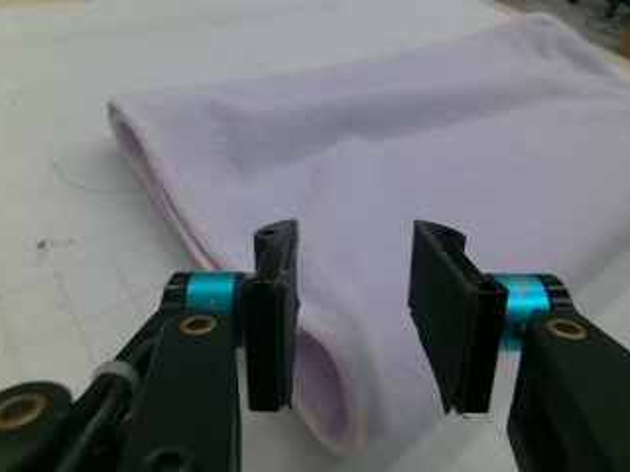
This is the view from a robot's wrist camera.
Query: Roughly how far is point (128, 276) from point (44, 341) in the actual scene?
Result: approximately 3.5 centimeters
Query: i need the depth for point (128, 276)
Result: approximately 16.2 centimeters
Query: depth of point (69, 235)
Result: approximately 17.2 centimeters
